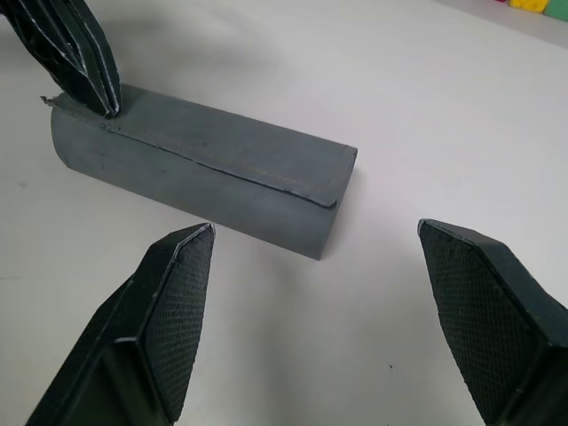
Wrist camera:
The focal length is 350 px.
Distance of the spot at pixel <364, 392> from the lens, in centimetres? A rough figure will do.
13 cm.
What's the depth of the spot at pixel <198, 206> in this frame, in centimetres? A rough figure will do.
18 cm.
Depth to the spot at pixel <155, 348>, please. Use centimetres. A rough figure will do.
6 cm.
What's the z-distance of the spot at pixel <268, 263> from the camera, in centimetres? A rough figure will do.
17 cm.
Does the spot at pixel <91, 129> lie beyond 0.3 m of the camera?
No.
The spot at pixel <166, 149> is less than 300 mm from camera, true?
Yes.
